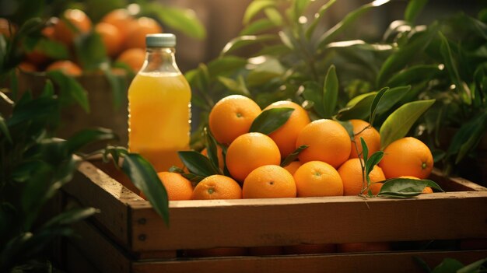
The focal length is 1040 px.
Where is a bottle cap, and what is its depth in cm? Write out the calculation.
Pixel: (160, 40)
Opposite edges: (145, 40), (175, 40)
Size in pixels = 175 − 145 = 30 px
Actual size ≈ 4.2 cm
Distance = focal length × actual size / size in pixels = 1040 × 4.2 / 30 = 145.6 cm
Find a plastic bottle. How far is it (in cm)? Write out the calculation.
Pixel: (159, 105)
Opposite edges: (159, 35), (159, 170)
Size in pixels = 170 − 35 = 135 px
Actual size ≈ 19.8 cm
Distance = focal length × actual size / size in pixels = 1040 × 19.8 / 135 = 152.5 cm
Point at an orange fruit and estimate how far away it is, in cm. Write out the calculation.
Pixel: (289, 127)
Opposite edges: (283, 157), (293, 103)
Size in pixels = √((293 − 283)² + (157 − 103)²) = 55 px
Actual size ≈ 7.7 cm
Distance = focal length × actual size / size in pixels = 1040 × 7.7 / 55 = 145.6 cm
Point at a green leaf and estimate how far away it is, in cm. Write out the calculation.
Pixel: (147, 183)
Opposite edges: (127, 153), (168, 224)
Size in pixels = √((168 − 127)² + (224 − 153)²) = 82 px
Actual size ≈ 10.1 cm
Distance = focal length × actual size / size in pixels = 1040 × 10.1 / 82 = 128.1 cm
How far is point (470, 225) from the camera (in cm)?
133.9
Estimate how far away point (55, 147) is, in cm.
146.5
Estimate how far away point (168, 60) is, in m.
1.541
